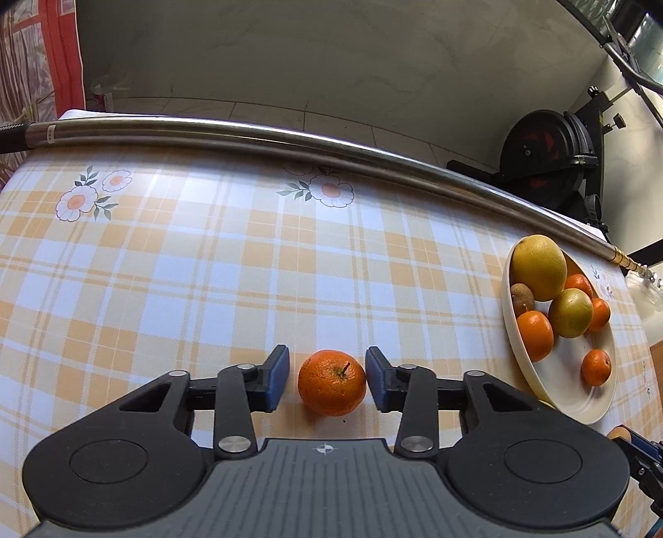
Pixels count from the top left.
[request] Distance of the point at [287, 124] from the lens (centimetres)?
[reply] Close to 110 centimetres.
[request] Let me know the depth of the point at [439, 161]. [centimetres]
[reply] Around 125 centimetres.
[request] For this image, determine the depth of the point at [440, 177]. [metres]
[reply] Looks like 0.27 metres.
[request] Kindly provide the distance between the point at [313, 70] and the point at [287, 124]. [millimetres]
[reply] Somewhere around 248 millimetres.
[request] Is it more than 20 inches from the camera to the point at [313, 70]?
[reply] yes
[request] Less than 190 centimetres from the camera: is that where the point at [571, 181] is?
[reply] yes
